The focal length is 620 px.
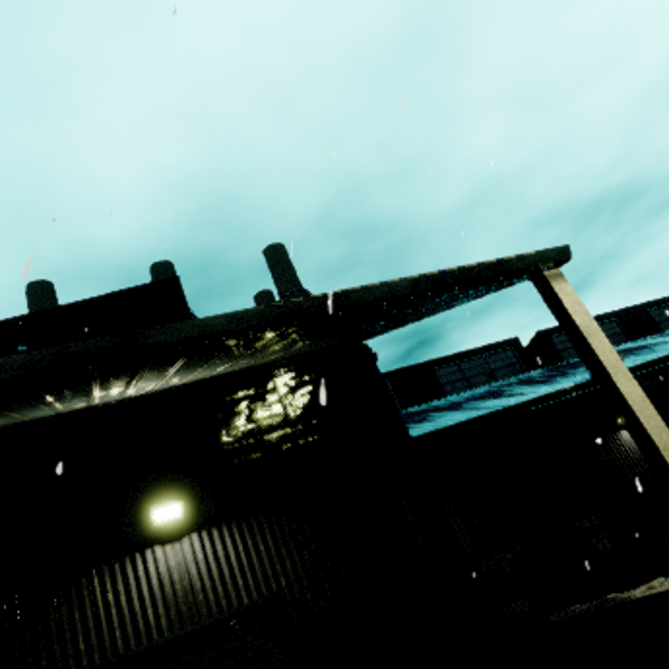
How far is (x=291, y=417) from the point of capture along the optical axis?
1209cm

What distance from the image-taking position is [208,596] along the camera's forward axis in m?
10.2

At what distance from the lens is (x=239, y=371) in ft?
38.0

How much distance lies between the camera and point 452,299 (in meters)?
7.78

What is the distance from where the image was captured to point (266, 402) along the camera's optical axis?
1214 cm

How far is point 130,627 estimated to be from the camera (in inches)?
383

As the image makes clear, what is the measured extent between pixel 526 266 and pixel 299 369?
656 cm

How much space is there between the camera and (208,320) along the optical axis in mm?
5647

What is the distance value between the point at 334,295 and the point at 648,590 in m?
5.47

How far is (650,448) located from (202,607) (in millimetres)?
7209

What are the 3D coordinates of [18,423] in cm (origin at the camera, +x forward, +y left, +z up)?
(995, 496, -139)

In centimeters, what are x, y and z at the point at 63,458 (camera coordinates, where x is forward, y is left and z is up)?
(1077, 460, -210)

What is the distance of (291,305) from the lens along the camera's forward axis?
5.94 metres

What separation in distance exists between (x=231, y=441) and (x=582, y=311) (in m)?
6.94

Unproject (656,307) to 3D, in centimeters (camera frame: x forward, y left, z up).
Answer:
(2915, -1532, 129)

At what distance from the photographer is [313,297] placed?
6.03 metres

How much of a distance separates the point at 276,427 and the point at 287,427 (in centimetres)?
22

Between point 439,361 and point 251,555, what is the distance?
15.3 metres
